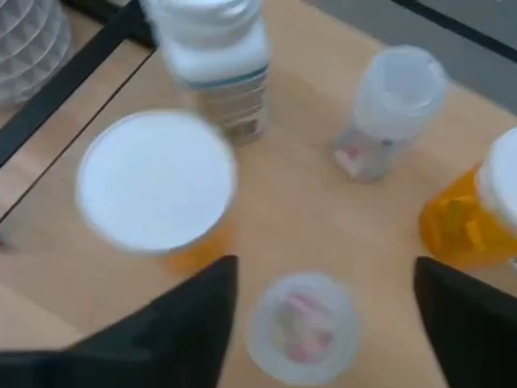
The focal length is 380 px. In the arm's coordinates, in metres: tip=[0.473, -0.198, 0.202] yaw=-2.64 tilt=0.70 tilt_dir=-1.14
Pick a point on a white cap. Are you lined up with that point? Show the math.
White cap: at (156, 183)
Where the gripper would land if lowered vertically: (299, 317)
Offset right in the image ≈ -0.053 m
Offset up in the image ≈ 0.024 m
Image right, in the arm's axes = (cos(yaw), sin(yaw)) = (cos(-2.64), sin(-2.64)) = (-0.877, -0.481)
Image up, in the arm's axes = (-sin(yaw), cos(yaw)) = (0.481, -0.877)
Move = offset right × image right + offset up × image up = -0.053 × (-0.877, -0.481) + 0.024 × (0.481, -0.877) = (0.058, 0.004) m
Goal = tip + move = (0.473, -0.198) + (0.058, 0.004) = (0.531, -0.194) m
Length of the move = √(0.058² + 0.004²) = 0.058 m
Lined up (within 0.02 m)? 0.058 ≥ 0.02, so no
